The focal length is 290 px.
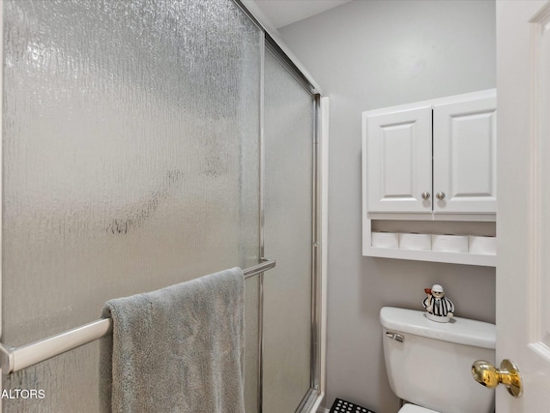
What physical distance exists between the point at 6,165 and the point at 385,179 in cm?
127

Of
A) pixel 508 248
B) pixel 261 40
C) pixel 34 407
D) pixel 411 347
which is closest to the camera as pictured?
pixel 34 407

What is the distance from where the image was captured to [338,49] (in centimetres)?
156

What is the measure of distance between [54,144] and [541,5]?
87 centimetres

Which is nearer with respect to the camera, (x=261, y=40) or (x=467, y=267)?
(x=261, y=40)

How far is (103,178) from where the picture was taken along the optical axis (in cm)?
53

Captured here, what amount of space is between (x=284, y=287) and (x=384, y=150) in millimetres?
760

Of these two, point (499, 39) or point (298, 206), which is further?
point (298, 206)

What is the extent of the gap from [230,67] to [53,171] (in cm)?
60

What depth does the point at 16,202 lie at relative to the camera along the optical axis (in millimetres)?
407

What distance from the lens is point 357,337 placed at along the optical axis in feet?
4.90

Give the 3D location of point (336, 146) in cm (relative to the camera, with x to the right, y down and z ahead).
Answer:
(33, -33, 156)

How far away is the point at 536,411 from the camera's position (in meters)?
0.50

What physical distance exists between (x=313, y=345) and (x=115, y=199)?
1.33 meters

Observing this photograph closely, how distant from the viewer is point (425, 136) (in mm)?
1220

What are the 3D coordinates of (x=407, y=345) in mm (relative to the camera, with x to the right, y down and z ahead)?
(559, 589, 1225)

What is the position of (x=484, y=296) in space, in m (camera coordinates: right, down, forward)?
(0.89, 0.38, 1.24)

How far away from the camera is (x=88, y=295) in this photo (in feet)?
1.65

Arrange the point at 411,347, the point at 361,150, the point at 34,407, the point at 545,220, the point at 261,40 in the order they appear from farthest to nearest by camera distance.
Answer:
the point at 361,150, the point at 411,347, the point at 261,40, the point at 545,220, the point at 34,407

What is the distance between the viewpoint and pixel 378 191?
1318 millimetres

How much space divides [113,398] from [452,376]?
1.24 metres

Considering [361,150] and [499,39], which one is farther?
[361,150]

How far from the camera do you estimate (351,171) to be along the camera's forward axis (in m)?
1.52
